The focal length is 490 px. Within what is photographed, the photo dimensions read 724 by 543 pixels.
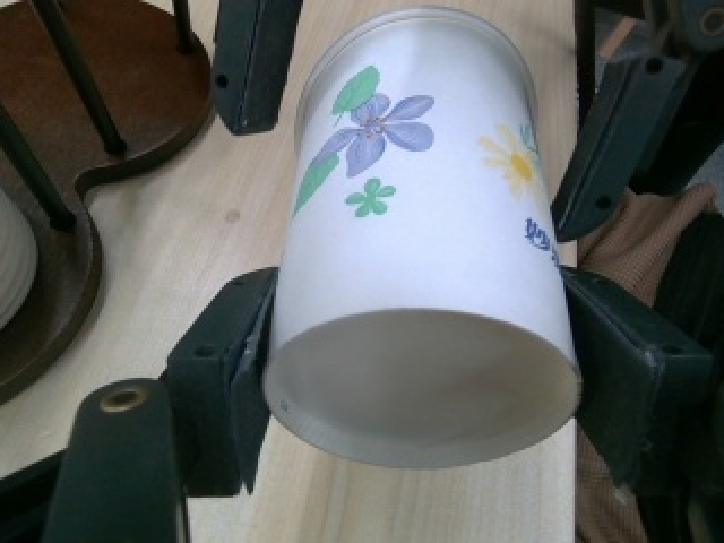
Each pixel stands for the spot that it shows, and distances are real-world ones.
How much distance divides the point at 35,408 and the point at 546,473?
0.571 feet

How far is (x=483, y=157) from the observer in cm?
7.7

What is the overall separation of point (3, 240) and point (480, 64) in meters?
0.143

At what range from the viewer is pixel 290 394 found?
7.6 cm

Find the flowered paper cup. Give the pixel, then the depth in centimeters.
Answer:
[421, 261], 6.5 centimeters

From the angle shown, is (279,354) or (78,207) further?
(78,207)

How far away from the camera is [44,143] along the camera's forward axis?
0.628 ft

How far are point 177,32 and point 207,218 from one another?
9.0 centimetres

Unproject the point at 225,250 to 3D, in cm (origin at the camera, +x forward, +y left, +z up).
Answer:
(19.4, 5.4, 0.8)

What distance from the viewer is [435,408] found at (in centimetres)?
7.7

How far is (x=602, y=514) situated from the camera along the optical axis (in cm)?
23.9

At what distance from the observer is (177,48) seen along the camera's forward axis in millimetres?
225

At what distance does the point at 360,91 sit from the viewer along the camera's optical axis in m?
0.091

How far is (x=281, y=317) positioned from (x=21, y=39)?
225 millimetres

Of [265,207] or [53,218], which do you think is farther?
[265,207]

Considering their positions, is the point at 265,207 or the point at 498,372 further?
the point at 265,207

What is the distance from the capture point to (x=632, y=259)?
286mm

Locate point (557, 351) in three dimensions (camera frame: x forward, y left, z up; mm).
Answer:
(65, -26, -11)
